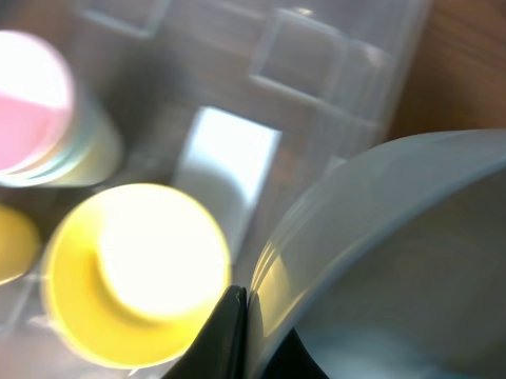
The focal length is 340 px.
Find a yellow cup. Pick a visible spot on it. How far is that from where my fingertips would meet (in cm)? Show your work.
Where the fingertips would meet: pixel (244, 313), depth: about 9.5 cm
Yellow cup: pixel (137, 259), depth: about 28.6 cm
Ahead = object depth - fingertip depth = 28.6 - 9.5 = 19.1 cm
Right of the fingertips: about -9.0 cm
Down from the fingertips: about 2.5 cm
Total distance = sqrt(ahead^2 + right^2 + down^2) = sqrt(19.1^2 + (-9.0)^2 + 2.5^2) = 21.3 cm
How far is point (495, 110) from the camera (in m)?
0.323
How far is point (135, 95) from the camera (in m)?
0.306
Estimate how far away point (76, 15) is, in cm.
31.5
